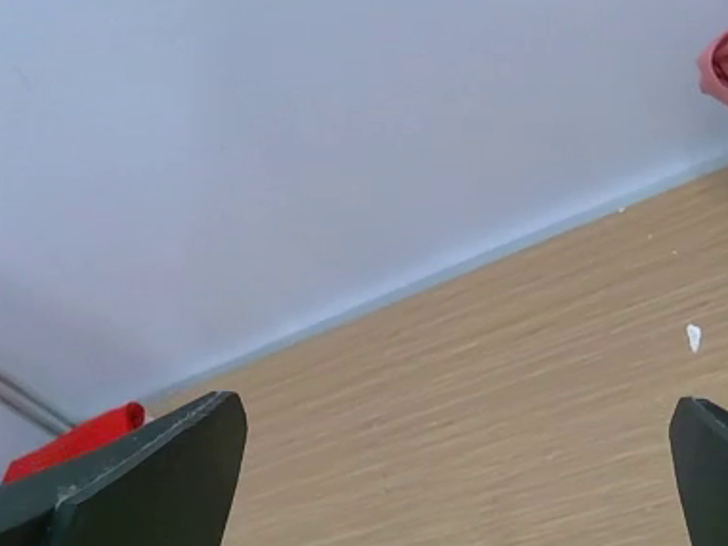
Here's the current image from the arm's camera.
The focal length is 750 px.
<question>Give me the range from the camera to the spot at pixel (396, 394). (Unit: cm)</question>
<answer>72.6</answer>
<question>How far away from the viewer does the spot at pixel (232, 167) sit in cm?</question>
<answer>78.7</answer>
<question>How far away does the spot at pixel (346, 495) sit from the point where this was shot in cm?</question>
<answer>67.3</answer>
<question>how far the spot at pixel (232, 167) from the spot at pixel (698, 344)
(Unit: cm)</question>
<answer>48.3</answer>
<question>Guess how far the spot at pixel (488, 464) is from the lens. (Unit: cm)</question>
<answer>60.0</answer>
